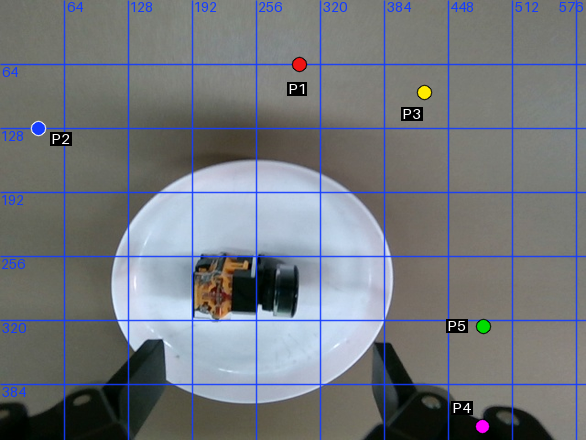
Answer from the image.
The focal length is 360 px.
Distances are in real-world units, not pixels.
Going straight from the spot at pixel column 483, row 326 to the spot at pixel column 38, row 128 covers 34.8cm.
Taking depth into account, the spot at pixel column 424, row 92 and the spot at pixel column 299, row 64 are 8.1cm apart.
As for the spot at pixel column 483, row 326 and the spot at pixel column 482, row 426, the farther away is the spot at pixel column 483, row 326.
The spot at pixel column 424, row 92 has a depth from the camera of 22.2cm.
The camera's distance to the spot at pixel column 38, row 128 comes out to 20.3cm.
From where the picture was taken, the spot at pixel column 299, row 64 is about 20.8cm away.
